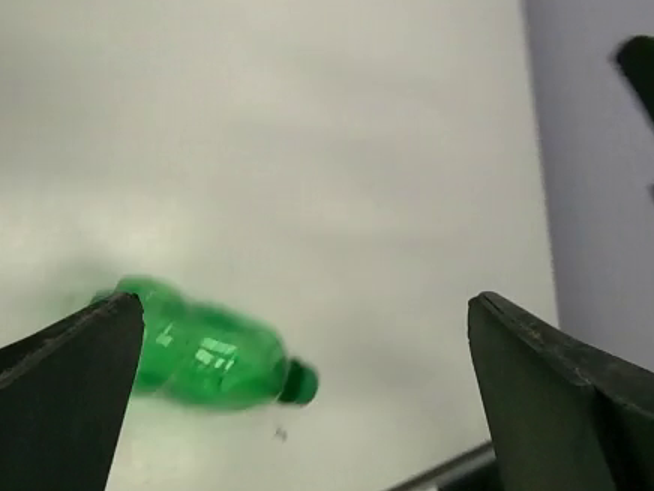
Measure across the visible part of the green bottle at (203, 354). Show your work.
Physical size ~ 6.4 cm
Opposite edges: (194, 405), (213, 304)
Size in pixels = sqrt((213 - 194)**2 + (405 - 304)**2) = 103 px
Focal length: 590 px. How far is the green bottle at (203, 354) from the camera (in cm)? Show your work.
Distance = focal length * physical size / size in pixels = 590 * 6.4 / 103 = 36.7 cm
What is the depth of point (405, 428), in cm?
53.3
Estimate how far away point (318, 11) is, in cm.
52.9
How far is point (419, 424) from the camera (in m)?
0.549
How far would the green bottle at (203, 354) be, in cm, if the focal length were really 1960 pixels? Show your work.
Distance = focal length * physical size / size in pixels = 1960 * 6.4 / 103 = 121.8 cm
